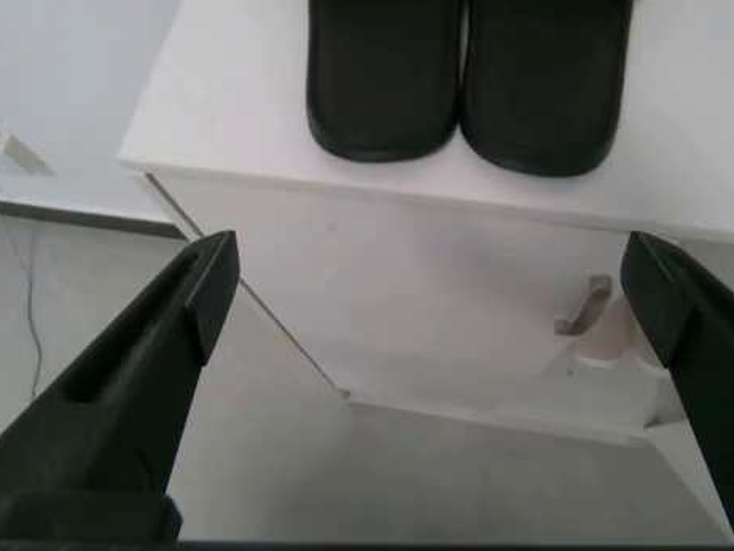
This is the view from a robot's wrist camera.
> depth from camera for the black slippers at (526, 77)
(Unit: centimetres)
23.6 cm
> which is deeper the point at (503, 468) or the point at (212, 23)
The point at (503, 468)
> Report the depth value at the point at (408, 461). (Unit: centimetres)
88.8 cm
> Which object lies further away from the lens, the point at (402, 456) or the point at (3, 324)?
The point at (3, 324)
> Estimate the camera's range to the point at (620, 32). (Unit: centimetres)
23.6 cm
